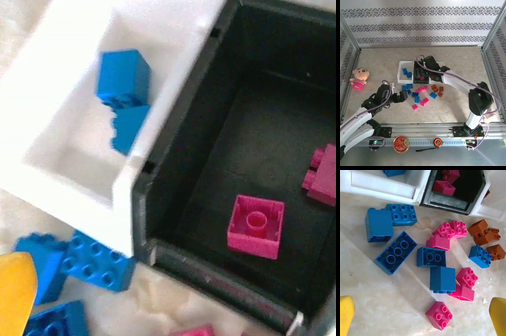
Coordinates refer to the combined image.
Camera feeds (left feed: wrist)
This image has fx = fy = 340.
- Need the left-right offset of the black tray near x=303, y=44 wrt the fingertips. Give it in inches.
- 2.6in right.
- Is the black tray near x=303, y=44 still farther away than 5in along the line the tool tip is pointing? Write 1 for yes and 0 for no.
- 1
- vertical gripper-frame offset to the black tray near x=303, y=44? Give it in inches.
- 1.4in up.
